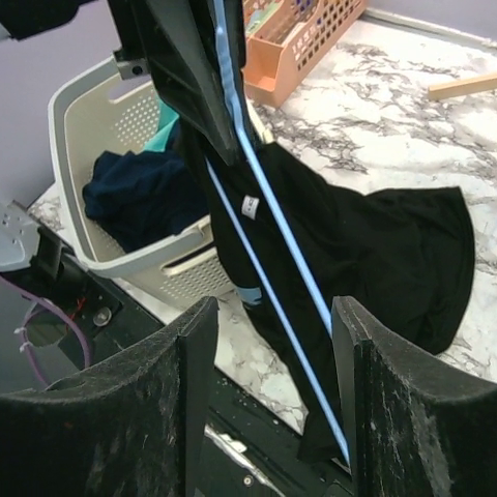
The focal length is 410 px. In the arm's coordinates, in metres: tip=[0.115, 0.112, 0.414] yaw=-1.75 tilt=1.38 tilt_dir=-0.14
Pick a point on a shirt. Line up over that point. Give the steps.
Shirt: pixel (385, 249)
Where the gripper would land: (361, 416)
Offset right in the image ~ 0.056 m
Offset up in the image ~ 0.211 m
Image right, in the arm's axes = (cos(yaw), sin(yaw)) = (cos(-1.75), sin(-1.75)) = (-0.178, -0.984)
Image up, in the arm's axes = (-sin(yaw), cos(yaw)) = (0.984, -0.178)
Move = offset right * image right + offset up * image up = 0.056 * (-0.178, -0.984) + 0.211 * (0.984, -0.178) = (0.198, -0.093) m
Goal = tip + move = (0.115, 0.112) + (0.198, -0.093) = (0.313, 0.019) m
Distance to move = sqrt(0.198**2 + (-0.093)**2) = 0.219 m
Lined up before the move (within 0.02 m)? 0.219 >= 0.02, so no
